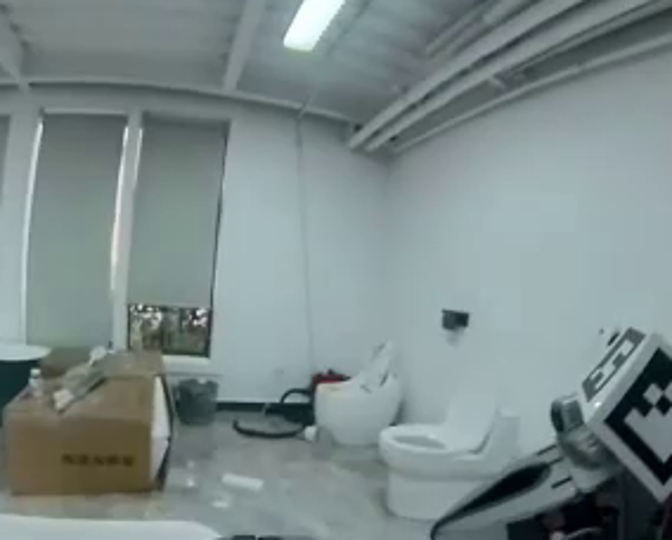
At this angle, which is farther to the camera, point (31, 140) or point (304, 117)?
point (304, 117)

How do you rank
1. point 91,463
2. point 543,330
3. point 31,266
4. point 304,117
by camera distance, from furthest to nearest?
1. point 304,117
2. point 31,266
3. point 543,330
4. point 91,463

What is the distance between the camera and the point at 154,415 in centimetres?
143.8

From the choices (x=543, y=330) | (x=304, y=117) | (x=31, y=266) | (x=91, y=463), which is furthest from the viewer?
(x=304, y=117)

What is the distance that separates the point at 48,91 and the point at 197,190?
1634 mm

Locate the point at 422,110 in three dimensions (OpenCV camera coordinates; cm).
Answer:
(64.3, -116.4, 267.6)

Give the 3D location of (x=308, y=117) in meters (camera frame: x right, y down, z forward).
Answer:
(-0.215, -1.449, 3.432)

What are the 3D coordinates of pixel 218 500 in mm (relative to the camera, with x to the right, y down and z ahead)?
(-554, 1151, 1470)

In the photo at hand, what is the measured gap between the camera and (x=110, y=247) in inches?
103.84

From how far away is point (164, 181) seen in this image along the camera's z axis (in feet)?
9.491

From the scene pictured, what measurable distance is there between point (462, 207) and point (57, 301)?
324.6 centimetres

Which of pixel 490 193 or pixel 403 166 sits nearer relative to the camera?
pixel 490 193

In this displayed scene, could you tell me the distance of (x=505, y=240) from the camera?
2296 millimetres

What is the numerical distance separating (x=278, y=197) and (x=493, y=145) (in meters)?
1.754

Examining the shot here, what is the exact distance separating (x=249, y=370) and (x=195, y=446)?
1.009m

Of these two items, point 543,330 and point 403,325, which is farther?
point 403,325

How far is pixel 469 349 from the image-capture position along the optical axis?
2.375 m

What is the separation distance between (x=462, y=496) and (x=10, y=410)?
234.8 cm

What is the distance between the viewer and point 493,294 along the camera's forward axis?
2302 millimetres

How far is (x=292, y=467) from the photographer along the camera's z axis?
1985mm

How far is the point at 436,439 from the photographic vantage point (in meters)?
1.791

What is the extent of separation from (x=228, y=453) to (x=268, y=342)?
3.930ft

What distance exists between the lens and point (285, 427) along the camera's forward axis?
8.653 feet
